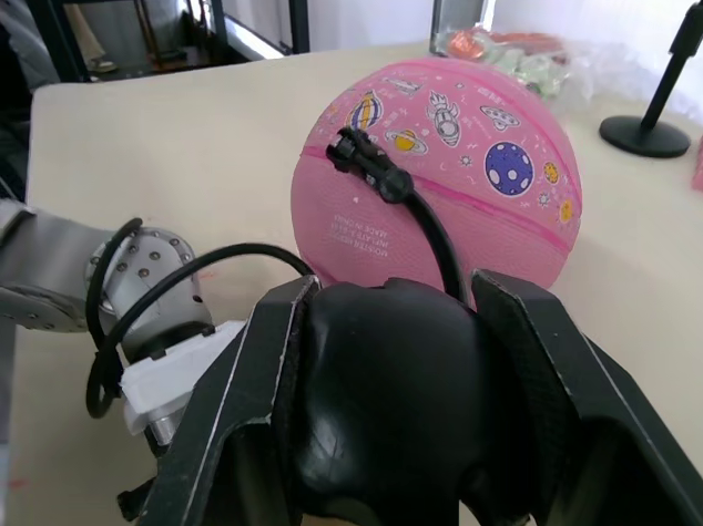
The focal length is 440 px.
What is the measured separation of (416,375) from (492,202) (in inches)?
6.59

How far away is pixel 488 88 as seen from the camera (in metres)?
0.232

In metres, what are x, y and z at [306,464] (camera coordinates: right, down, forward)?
(-0.006, 0.029, 0.062)

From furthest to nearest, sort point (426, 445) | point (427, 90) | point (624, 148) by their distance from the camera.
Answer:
point (624, 148)
point (427, 90)
point (426, 445)

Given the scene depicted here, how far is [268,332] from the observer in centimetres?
6.9

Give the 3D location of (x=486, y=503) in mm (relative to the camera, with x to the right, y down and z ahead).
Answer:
(19, 34, 60)

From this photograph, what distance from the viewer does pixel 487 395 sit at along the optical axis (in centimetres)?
6.6

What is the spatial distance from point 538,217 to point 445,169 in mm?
57

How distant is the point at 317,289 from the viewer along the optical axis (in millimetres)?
94

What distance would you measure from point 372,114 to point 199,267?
0.119 metres

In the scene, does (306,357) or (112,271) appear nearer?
(306,357)

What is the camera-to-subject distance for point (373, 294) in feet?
0.269

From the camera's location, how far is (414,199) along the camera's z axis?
183 millimetres

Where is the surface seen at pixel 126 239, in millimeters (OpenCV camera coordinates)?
(-125, -13, 241)

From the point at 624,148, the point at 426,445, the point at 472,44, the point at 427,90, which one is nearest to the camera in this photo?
the point at 426,445

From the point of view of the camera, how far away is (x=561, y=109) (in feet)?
1.937

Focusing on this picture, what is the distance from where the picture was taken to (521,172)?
0.718ft

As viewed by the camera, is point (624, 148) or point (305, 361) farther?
point (624, 148)

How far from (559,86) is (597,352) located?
623mm

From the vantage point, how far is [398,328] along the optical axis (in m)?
0.072

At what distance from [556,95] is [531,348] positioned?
626 millimetres

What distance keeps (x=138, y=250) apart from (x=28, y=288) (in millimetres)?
54
